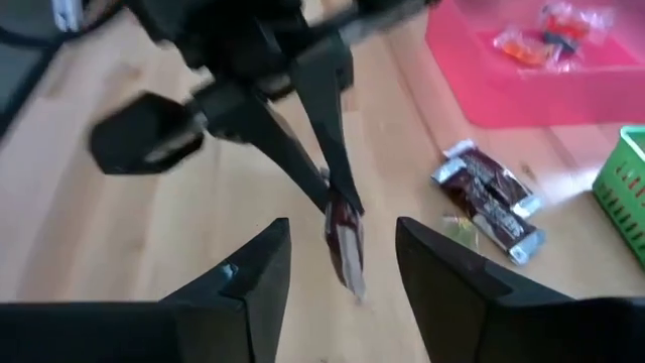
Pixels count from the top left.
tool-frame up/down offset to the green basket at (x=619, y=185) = down by 30 mm
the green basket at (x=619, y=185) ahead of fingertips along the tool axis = 122 mm
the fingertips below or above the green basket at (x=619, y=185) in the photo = below
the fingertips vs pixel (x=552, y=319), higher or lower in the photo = higher
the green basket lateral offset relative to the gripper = right by 204 mm
